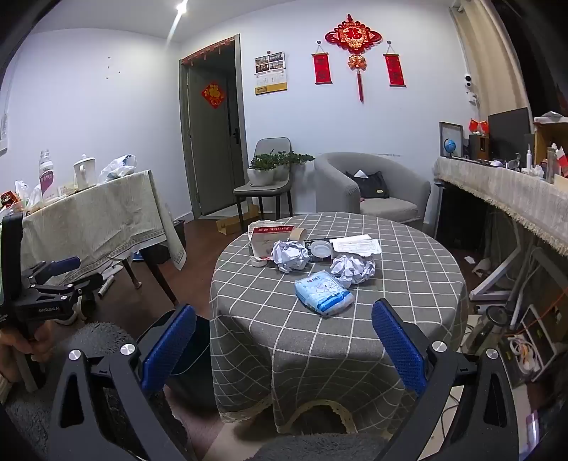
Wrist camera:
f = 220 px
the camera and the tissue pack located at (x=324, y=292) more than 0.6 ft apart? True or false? true
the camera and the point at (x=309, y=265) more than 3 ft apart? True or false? false
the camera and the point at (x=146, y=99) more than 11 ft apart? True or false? false
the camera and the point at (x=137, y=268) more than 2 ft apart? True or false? true
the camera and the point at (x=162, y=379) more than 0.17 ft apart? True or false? true
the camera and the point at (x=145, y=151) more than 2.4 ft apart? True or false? true
